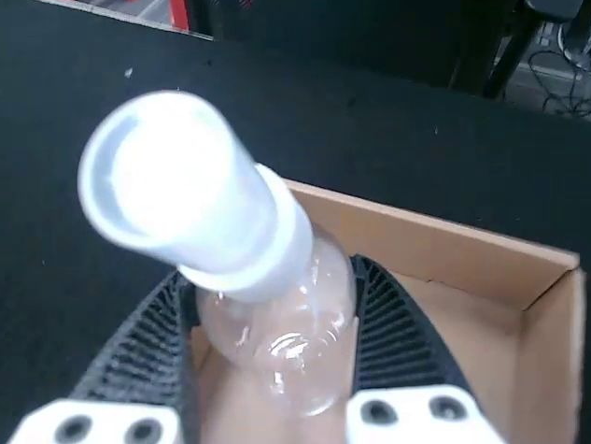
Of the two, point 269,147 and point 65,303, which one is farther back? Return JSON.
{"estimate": "point 269,147"}

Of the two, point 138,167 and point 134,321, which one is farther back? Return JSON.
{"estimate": "point 134,321"}

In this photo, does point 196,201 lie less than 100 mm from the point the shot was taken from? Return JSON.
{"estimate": true}

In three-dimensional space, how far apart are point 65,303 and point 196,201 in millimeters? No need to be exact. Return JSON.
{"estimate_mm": 233}

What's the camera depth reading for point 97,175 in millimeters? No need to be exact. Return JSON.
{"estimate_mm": 68}

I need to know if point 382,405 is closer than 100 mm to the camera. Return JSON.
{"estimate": true}

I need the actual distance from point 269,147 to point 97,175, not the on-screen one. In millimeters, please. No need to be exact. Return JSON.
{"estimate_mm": 242}

